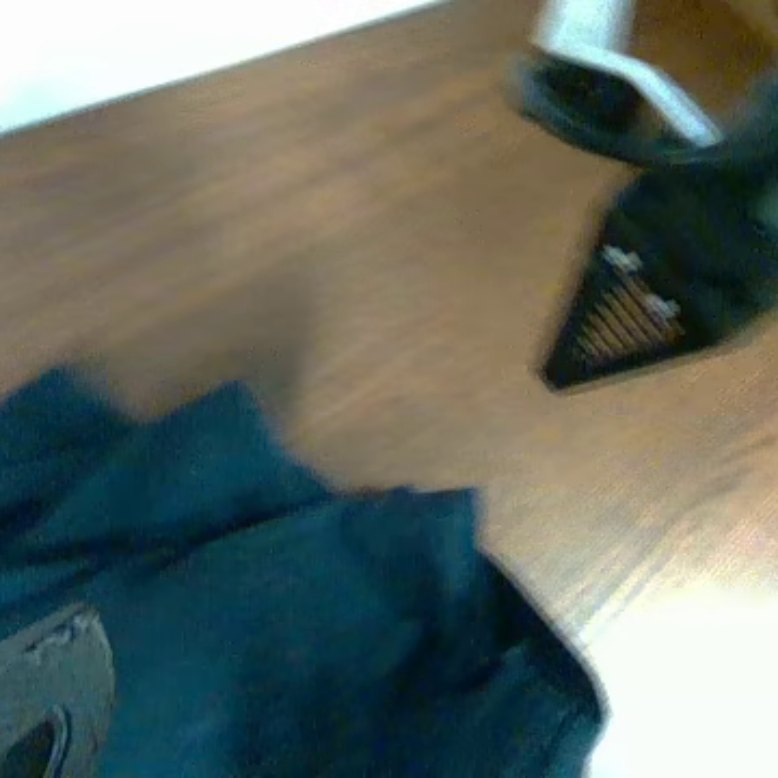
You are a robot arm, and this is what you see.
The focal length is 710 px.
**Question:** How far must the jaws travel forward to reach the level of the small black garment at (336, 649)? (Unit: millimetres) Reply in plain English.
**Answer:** The along-axis distance from the fingertips to the small black garment at (336, 649) works out to 145 mm.

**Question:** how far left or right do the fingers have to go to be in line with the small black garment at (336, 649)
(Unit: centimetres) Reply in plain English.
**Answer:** The TCP must translate sideways to align with the small black garment at (336, 649), by 5.0 cm left.

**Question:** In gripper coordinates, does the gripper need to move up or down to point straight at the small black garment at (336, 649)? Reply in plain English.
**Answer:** For pointing at the small black garment at (336, 649), the required vertical shift in the gripper's own frame is down.

